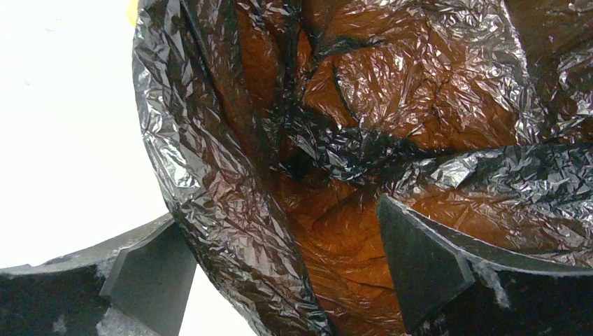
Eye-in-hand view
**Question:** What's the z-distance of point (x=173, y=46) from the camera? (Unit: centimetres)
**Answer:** Roughly 10.0 cm from the viewpoint.

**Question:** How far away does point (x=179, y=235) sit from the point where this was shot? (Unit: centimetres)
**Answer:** It's about 11.4 cm away.

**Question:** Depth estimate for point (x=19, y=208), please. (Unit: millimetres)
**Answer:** It's 297 mm away.

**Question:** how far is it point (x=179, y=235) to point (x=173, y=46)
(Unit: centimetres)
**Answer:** It comes to 6.7 cm.

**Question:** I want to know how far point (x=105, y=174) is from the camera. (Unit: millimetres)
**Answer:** Looks like 313 mm.

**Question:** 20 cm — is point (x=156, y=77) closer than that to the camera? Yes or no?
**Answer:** yes

